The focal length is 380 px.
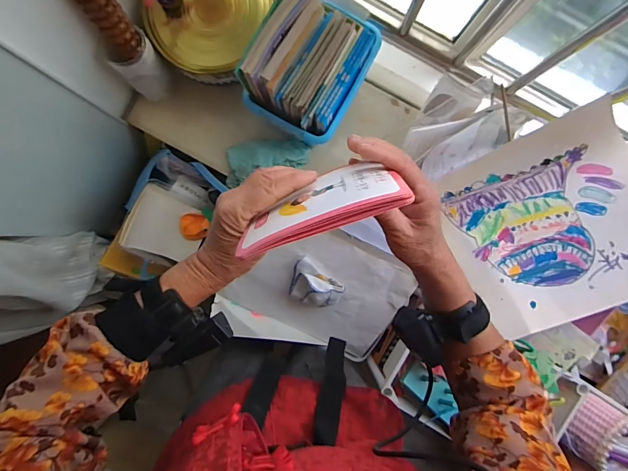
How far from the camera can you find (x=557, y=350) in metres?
0.597

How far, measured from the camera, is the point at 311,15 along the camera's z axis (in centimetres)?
63.7

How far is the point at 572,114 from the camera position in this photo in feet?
2.086

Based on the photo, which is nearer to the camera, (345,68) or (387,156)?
(387,156)

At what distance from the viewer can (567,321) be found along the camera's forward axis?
0.583m

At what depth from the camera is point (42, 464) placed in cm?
27.5

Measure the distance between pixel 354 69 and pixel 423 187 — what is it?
1.361 ft

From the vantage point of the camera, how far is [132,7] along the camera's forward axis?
679mm

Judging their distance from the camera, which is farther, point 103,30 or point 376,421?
point 103,30

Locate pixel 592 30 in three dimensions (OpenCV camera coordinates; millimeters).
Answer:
(404, -298, 559)

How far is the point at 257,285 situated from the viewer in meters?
0.716

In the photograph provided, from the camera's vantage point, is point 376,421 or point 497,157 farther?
point 497,157

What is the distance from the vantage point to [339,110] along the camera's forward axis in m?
0.716

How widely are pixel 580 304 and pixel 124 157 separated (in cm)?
94.9

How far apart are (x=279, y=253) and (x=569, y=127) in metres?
0.535

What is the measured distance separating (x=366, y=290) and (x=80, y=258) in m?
0.651

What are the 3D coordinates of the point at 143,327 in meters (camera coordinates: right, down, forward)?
(-0.158, 0.085, 0.348)

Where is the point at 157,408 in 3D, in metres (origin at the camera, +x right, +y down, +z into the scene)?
(-0.449, 0.493, 1.073)

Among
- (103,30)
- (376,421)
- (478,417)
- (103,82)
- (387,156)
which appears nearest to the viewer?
(387,156)

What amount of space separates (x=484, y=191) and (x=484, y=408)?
1.387 ft

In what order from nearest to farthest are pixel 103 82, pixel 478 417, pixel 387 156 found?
pixel 387 156 < pixel 478 417 < pixel 103 82

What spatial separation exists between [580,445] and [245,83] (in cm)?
84.2

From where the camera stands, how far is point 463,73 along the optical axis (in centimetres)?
75.4
